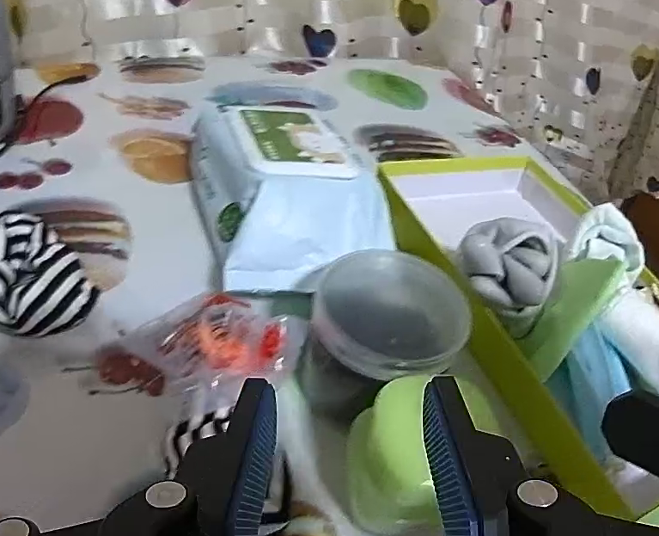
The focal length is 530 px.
[request] Of the two, the point at [344, 74] and the point at [112, 287], which is closest to the camera?
[reply] The point at [112, 287]
[request] What's the straight distance from the point at [344, 74] over to the point at [473, 278]?
[reply] Around 38.7 cm
[request] Would you say the point at [267, 38] sits under 30 cm away from the camera?
[reply] No
[request] From the camera's point of view, which is nearer: the point at [333, 530] or the point at [184, 341]?
[reply] The point at [333, 530]
